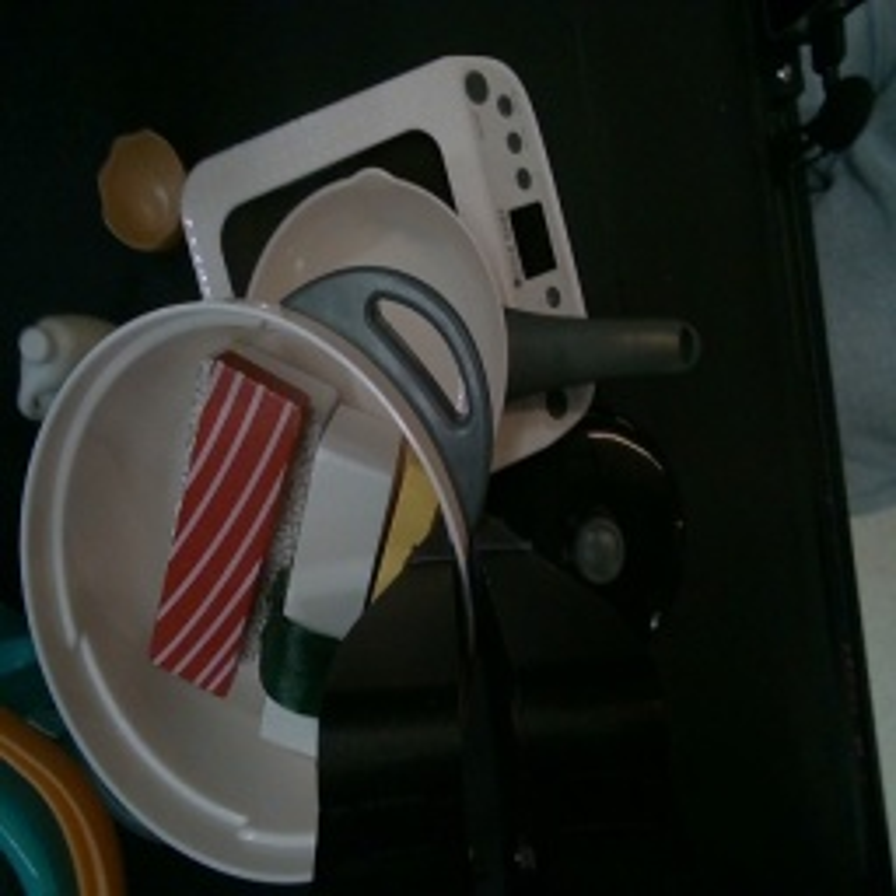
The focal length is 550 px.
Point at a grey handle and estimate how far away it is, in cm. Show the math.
Pixel: (614, 348)
Edges: (509, 350), (698, 350)
Size in the image = 698 − 509 = 189 px
Actual size ≈ 8.9 cm
Distance from the camera = focal length × actual size / size in the image = 550 × 8.9 / 189 = 25.9 cm
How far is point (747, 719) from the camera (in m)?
0.322
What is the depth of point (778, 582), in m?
0.321
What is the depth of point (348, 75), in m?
0.293
